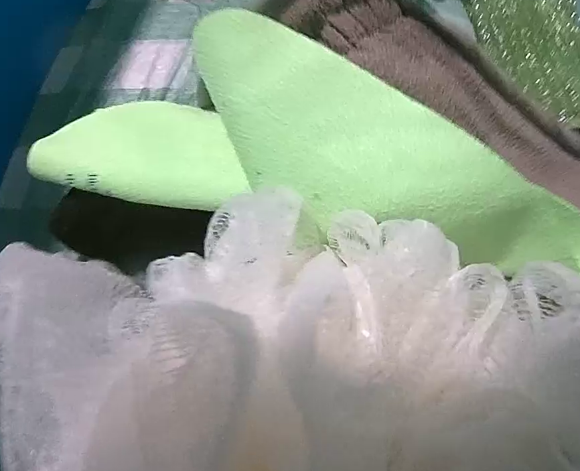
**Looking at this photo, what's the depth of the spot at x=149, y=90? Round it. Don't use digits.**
Seventeen centimetres.

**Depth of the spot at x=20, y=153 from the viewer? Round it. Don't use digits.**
Sixteen centimetres.

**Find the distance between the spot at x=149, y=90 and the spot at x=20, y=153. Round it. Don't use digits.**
Seven centimetres.

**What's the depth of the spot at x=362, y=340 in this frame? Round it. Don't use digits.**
Seven centimetres.

